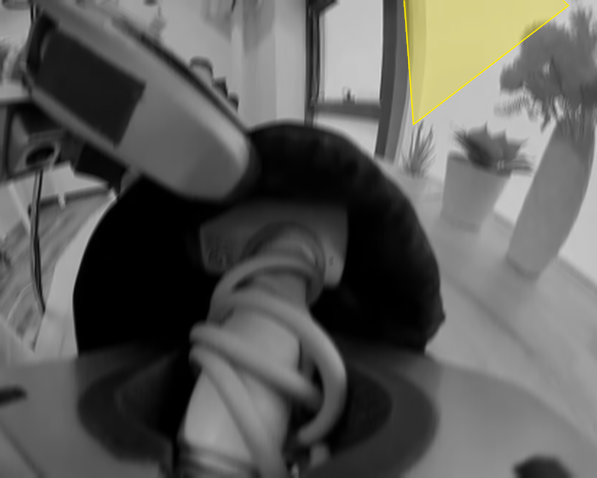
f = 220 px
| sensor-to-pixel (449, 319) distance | 18.0 cm |
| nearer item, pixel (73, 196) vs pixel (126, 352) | Pixel (126, 352) |
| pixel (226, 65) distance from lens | 193.2 cm |
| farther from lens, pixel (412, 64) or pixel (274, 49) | Pixel (274, 49) |
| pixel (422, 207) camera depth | 38.2 cm |
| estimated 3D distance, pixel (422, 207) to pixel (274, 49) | 175.8 cm |
